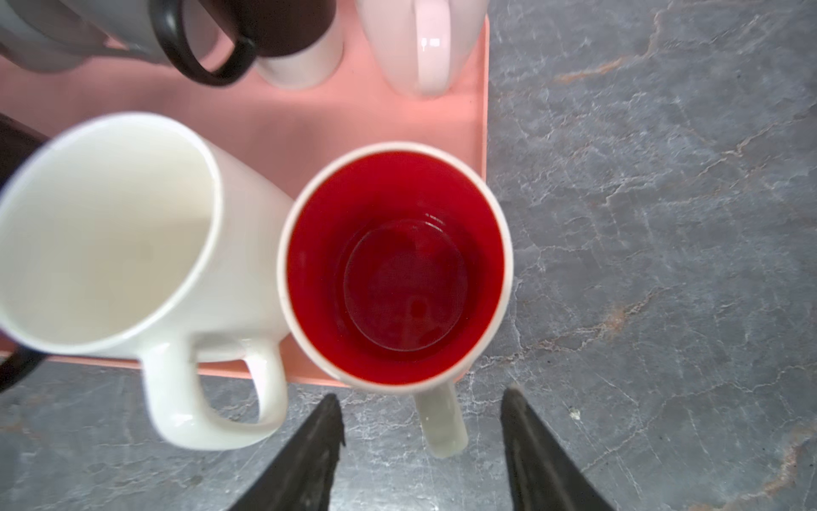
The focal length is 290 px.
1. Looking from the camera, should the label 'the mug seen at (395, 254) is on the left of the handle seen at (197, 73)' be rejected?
yes
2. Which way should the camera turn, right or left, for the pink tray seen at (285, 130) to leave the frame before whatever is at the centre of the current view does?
right
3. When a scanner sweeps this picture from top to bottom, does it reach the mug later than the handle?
yes
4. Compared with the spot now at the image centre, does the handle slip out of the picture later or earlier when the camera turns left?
later
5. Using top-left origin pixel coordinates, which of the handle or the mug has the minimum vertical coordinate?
the handle
